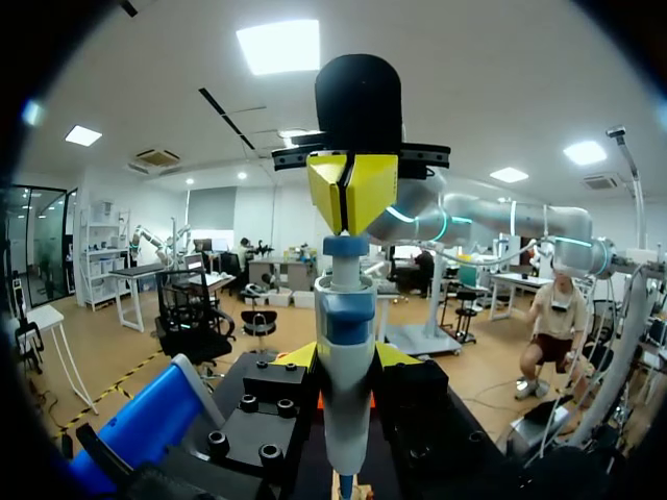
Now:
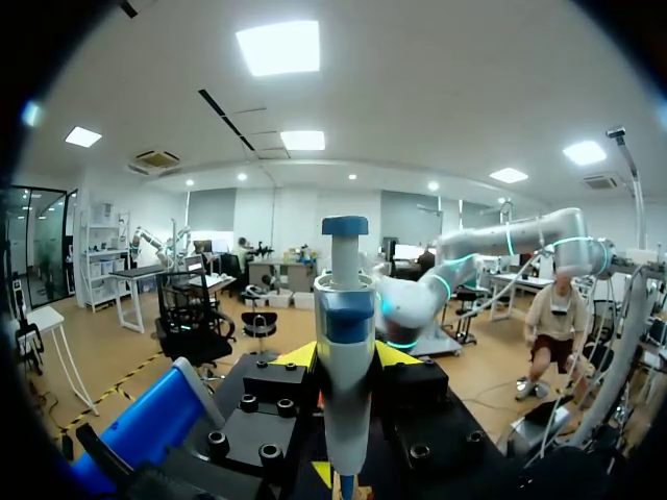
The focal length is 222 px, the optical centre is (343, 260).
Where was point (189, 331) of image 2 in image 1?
[188, 330]
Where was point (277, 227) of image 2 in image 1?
[277, 226]
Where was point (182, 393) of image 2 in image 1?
[181, 391]
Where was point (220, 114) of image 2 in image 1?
[220, 112]
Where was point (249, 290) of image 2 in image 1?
[249, 288]
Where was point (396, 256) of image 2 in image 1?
[396, 255]
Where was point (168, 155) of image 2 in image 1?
[168, 154]
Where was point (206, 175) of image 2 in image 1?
[206, 174]
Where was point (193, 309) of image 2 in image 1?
[193, 308]
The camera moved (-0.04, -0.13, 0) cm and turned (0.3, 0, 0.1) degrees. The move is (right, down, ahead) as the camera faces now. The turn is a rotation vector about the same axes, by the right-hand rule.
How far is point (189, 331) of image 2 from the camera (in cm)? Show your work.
Match in image 1: (188, 330)
Lens distortion: too large to triangulate
Depth ≈ 134.1 cm
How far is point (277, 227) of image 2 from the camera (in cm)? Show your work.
Match in image 1: (277, 226)
Lens distortion: small
Without the rotation = (277, 226) rotated by (-0.3, 0, -0.1) degrees = (277, 227)
Shift in x = 277 - 277 = 0 px, too small to triangulate
Depth ≈ 521.3 cm
